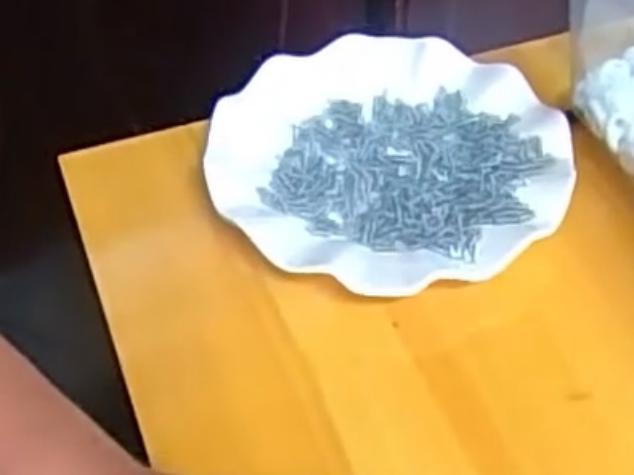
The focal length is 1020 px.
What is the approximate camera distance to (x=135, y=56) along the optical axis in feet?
3.003

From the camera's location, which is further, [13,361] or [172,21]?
[172,21]

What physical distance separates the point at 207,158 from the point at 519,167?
6.27 inches

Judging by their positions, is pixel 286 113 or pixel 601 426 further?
pixel 286 113

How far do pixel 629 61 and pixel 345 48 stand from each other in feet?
0.515

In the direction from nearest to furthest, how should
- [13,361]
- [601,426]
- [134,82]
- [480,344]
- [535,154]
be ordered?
[13,361], [601,426], [480,344], [535,154], [134,82]

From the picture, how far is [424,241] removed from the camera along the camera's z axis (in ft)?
1.596

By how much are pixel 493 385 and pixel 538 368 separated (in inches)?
0.83

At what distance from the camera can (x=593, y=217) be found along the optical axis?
20.45 inches

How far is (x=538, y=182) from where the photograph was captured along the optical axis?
506mm

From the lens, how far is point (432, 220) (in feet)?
1.629

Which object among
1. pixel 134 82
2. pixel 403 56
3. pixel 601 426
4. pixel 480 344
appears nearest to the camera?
pixel 601 426

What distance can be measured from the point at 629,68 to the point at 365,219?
17.1 cm

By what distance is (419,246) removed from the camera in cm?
48.5

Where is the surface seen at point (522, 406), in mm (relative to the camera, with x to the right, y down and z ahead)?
(87, 72, 432)

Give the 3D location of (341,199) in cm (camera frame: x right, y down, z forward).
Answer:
(1.2, -1.9, 51.5)

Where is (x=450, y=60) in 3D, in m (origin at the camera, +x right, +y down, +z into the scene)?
(0.076, -0.101, 0.574)

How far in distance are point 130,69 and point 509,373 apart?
0.575 meters

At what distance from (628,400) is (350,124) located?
213 millimetres

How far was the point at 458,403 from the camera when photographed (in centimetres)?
44.1

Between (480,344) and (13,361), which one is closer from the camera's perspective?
(13,361)

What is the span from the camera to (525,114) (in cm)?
54.6

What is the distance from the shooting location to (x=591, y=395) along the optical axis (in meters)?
0.435
